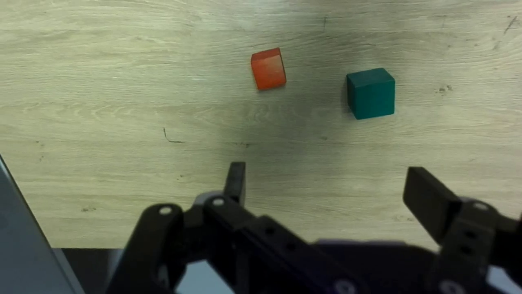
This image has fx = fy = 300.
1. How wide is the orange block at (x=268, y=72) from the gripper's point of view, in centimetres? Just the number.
4.0
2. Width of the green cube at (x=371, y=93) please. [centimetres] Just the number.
5.9
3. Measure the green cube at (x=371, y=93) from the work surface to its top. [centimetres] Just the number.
5.2
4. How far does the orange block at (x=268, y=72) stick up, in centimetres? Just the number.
2.1
